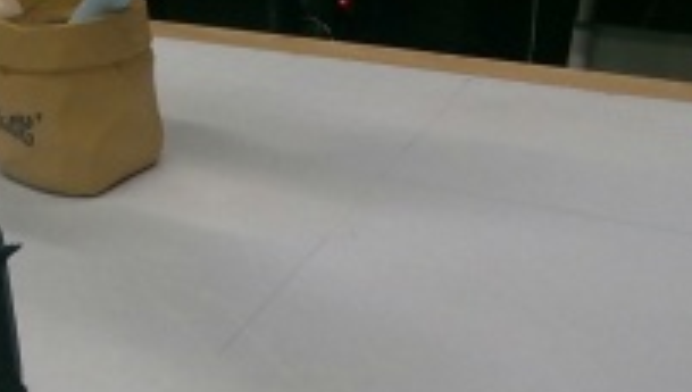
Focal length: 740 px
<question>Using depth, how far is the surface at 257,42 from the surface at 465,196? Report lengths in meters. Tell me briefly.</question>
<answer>The surface at 257,42 and the surface at 465,196 are 0.322 m apart.</answer>
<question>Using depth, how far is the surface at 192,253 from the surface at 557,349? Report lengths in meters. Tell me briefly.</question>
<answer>The surface at 192,253 and the surface at 557,349 are 0.139 m apart.</answer>
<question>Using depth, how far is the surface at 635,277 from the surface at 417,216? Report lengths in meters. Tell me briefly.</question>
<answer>The surface at 635,277 and the surface at 417,216 are 0.088 m apart.</answer>
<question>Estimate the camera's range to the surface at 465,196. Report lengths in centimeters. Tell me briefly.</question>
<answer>Measured from the camera, the surface at 465,196 is 33.1 cm away.</answer>
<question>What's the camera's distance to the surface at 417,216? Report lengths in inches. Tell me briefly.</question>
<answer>The estimated depth of the surface at 417,216 from the camera is 12.3 in.</answer>
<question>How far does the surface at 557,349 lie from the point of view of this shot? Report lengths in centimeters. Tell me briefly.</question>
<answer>The z-distance from the camera to the surface at 557,349 is 23.8 cm.</answer>
